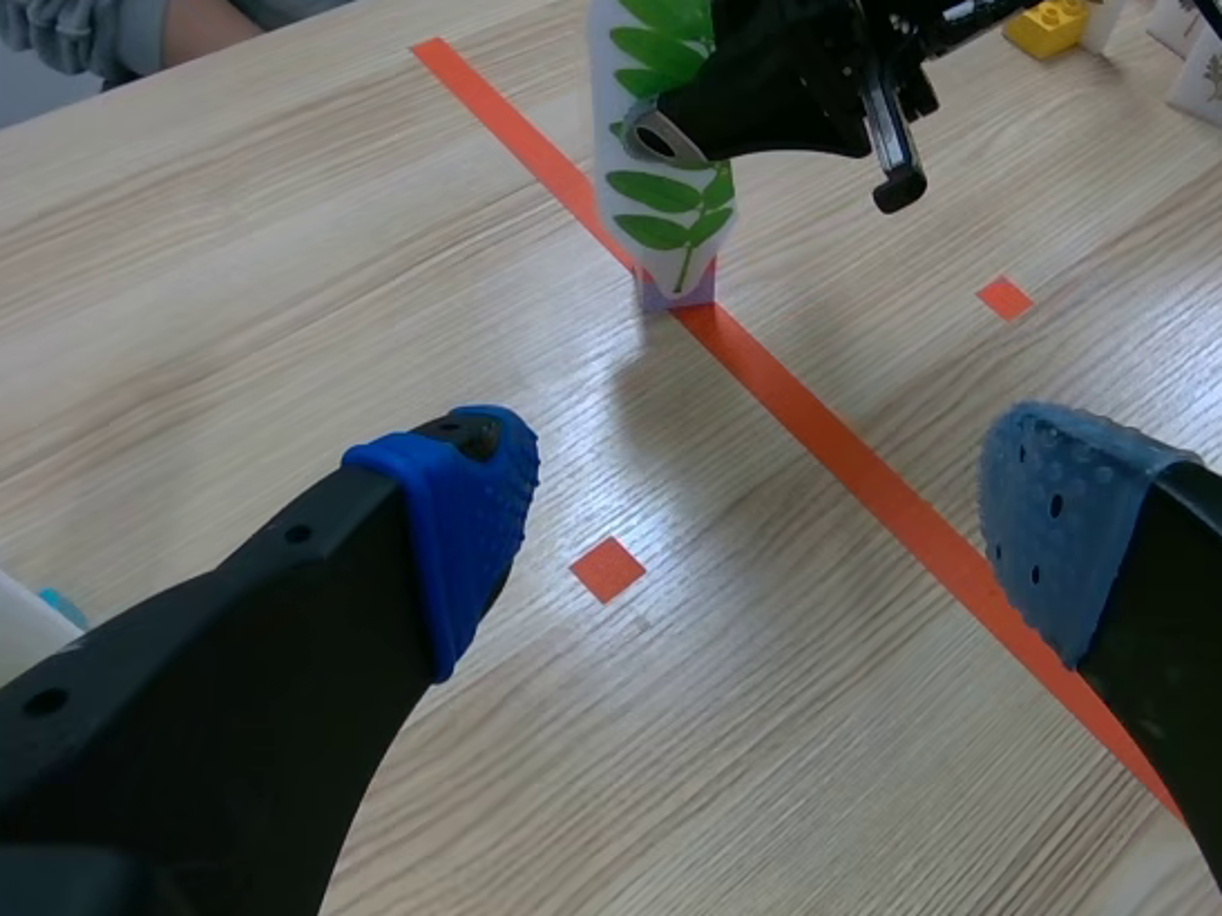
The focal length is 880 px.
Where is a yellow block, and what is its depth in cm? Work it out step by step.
Pixel: (1051, 27)
Edges: (1017, 44), (1087, 9)
Apparent span = sqrt((1087 - 1017)^2 + (44 - 9)^2) = 78 px
Actual span ≈ 4.2 cm
Depth = focal length * actual span / apparent span = 880 * 4.2 / 78 = 47.4 cm
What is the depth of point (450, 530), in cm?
10.5
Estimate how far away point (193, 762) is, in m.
0.071
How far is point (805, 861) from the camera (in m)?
0.267
